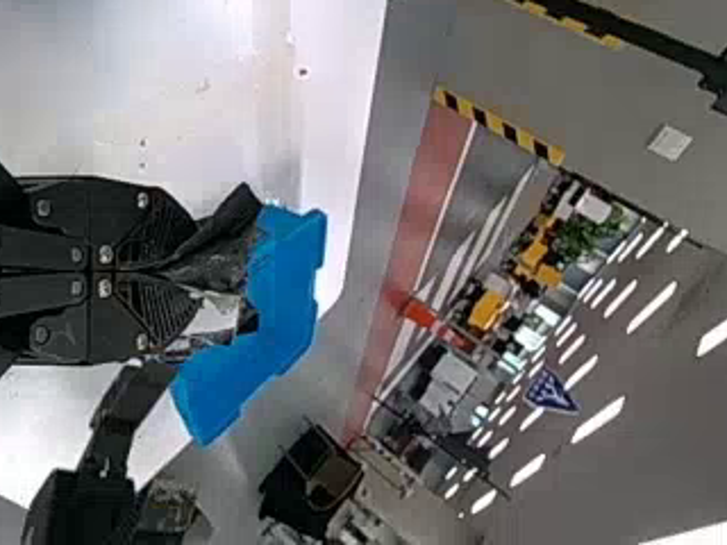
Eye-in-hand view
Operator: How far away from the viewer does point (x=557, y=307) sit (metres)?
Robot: I'd estimate 9.051m.
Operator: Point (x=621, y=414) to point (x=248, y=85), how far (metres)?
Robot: I'd say 5.555m.
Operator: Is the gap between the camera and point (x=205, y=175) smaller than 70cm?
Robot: Yep.
